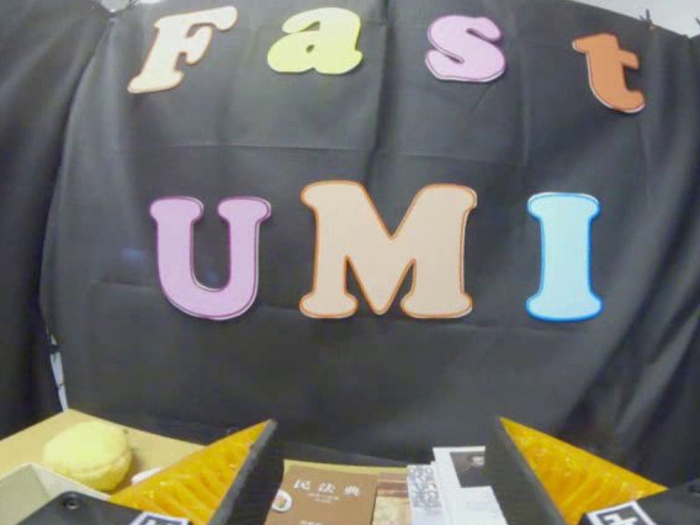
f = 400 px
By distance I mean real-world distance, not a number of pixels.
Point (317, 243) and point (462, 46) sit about 0.632 m from each other.
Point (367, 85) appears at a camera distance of 0.828 m.
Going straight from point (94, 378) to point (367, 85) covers 1.087 m.
